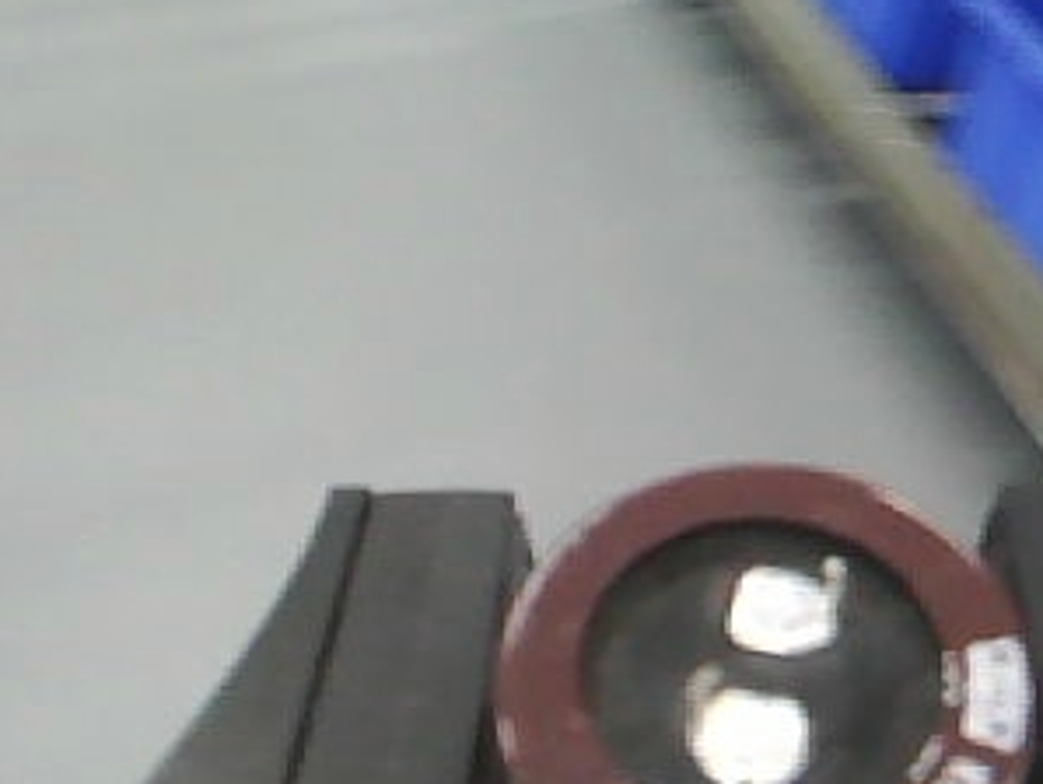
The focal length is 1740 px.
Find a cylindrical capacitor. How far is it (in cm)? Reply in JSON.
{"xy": [764, 684], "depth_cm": 10.3}
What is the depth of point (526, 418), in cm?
167.7
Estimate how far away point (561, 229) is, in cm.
190.9
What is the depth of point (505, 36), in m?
2.211
